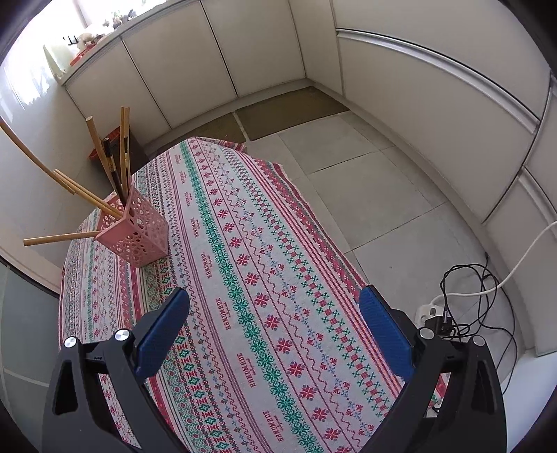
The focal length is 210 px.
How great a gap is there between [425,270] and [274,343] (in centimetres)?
43.8

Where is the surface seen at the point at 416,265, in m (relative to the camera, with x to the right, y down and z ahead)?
(0.351, 0.086, 0.444)

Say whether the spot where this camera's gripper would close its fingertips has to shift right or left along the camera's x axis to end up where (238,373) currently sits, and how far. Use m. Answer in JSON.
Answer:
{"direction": "left", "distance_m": 0.040}

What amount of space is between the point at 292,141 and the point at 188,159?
1.614ft

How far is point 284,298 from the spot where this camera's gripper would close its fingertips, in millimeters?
103

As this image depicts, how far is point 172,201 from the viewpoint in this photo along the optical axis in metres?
0.360

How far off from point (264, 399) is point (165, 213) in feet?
1.077

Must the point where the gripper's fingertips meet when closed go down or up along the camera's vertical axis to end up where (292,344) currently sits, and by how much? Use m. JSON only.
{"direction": "down", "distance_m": 0.079}

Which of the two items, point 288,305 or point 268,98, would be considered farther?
point 268,98

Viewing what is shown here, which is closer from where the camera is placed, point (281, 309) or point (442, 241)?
point (281, 309)

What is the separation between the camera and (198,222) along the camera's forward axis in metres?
0.316

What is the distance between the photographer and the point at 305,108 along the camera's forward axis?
92.2 centimetres

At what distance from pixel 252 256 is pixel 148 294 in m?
0.172

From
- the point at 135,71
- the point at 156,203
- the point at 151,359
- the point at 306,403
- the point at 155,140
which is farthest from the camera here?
the point at 155,140

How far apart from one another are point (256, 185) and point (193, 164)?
0.573 ft

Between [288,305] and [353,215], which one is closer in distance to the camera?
[288,305]

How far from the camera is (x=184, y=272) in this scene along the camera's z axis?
27.4 cm

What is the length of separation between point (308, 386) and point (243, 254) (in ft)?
0.570

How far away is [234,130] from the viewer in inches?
37.49

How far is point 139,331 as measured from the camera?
0.224 ft

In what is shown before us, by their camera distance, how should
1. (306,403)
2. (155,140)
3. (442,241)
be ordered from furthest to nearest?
1. (155,140)
2. (442,241)
3. (306,403)

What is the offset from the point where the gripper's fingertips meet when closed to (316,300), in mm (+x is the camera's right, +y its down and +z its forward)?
(42, 36, 86)

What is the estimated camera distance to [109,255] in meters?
0.336

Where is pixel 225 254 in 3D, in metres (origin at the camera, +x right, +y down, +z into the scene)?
(-0.065, 0.030, 0.273)

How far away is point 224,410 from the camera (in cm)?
16.7

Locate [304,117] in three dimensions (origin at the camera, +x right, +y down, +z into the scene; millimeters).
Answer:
(135, -517, 878)

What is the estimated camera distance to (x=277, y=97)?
1056 mm
